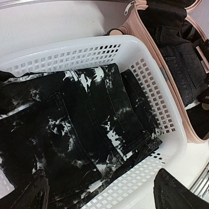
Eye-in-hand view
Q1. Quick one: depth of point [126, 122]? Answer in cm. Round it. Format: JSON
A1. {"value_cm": 27}

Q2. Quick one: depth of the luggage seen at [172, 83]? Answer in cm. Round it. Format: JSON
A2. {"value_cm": 27}

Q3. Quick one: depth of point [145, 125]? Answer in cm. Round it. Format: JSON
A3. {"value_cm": 29}

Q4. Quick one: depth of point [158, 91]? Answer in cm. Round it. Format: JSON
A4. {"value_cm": 28}

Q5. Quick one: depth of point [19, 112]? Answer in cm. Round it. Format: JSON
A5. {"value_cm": 20}

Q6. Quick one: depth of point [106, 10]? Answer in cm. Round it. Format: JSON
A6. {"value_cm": 41}

